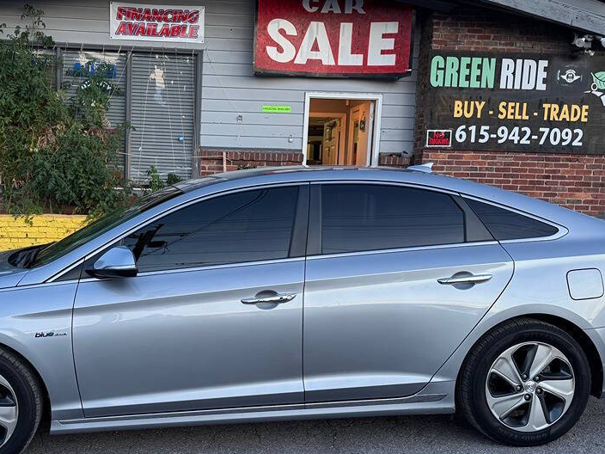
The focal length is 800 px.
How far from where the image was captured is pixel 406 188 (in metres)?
4.84

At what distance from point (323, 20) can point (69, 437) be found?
6.76 metres

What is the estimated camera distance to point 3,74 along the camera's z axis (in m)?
9.02

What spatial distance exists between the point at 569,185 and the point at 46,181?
633 cm

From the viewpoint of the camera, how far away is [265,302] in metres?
4.31

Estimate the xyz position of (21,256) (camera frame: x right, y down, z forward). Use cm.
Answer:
(-177, 18, 492)

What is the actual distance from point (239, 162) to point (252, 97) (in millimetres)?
808

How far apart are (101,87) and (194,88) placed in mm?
1168

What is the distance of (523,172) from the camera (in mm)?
10277

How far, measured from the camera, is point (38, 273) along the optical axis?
4252 millimetres

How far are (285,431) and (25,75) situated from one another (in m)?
6.03

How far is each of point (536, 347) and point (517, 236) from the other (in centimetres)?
65

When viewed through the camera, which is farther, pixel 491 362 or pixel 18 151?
pixel 18 151

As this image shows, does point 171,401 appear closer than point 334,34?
Yes

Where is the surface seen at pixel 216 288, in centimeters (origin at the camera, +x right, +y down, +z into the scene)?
(-46, 33, 428)

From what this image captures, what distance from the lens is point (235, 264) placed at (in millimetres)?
4416

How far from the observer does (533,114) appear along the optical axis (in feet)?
33.4

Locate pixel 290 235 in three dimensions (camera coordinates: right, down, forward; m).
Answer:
(-0.07, 0.05, 4.57)

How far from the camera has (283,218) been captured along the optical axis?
460 cm

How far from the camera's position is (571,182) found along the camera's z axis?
409 inches

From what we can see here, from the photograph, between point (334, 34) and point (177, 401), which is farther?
point (334, 34)
